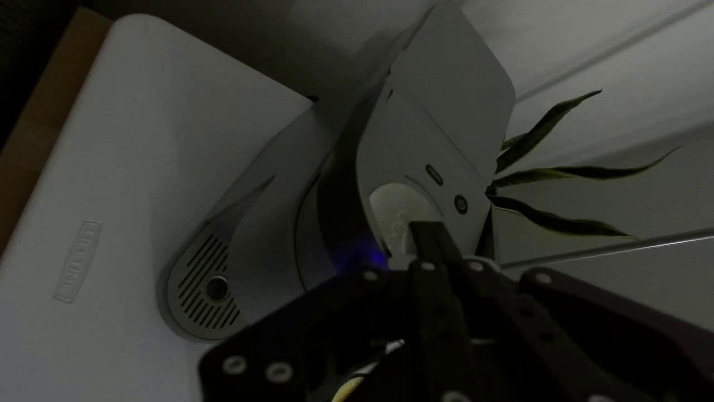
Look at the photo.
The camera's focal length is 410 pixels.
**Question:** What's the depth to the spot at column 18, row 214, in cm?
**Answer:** 38.5 cm

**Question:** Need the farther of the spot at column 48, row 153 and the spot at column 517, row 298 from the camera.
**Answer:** the spot at column 48, row 153

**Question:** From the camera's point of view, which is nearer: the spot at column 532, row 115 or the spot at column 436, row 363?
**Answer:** the spot at column 436, row 363

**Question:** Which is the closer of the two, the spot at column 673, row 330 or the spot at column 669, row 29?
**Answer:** the spot at column 673, row 330

